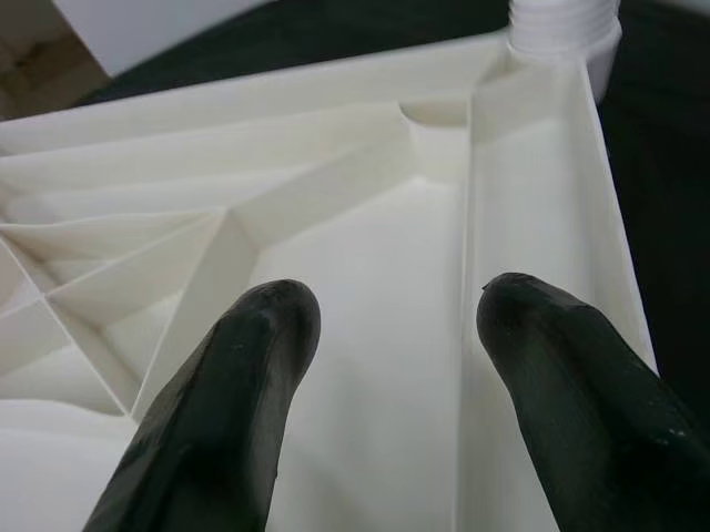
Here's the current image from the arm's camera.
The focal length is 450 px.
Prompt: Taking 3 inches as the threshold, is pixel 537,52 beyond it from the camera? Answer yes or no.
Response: Yes

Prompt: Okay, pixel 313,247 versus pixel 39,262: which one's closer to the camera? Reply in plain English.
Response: It's pixel 313,247.

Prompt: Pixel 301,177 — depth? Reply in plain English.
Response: 7.8 inches or so.

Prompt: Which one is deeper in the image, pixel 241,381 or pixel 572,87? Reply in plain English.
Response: I think pixel 572,87.

